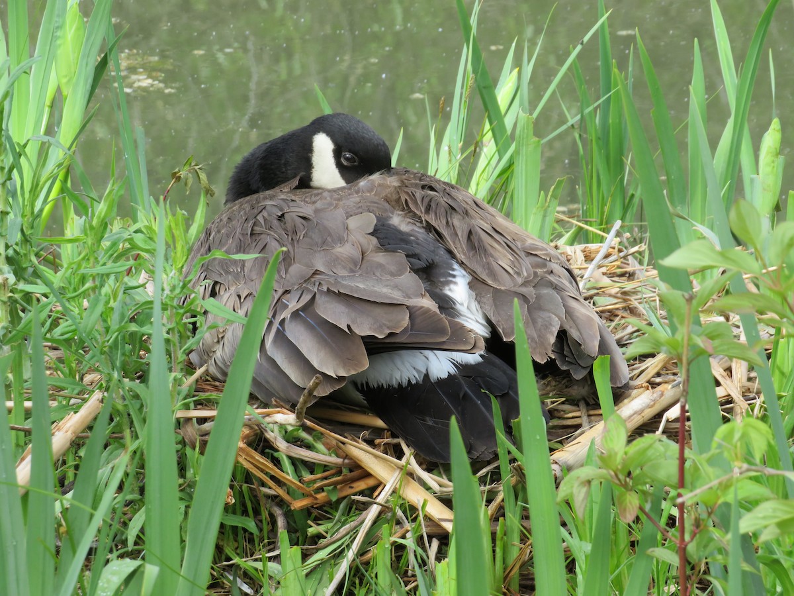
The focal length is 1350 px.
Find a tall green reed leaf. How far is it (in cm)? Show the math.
Position in the image: (665, 273)
Endpoints: (620, 79), (710, 445)
Apparent span = sqrt((710 - 620)**2 + (445 - 79)**2) = 377 px
Physical span ~ 34.0 cm
Distance = focal length * physical span / apparent span = 1350 * 34.0 / 377 = 121.8 cm
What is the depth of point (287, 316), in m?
1.604
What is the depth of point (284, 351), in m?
1.595
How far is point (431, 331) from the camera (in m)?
1.512
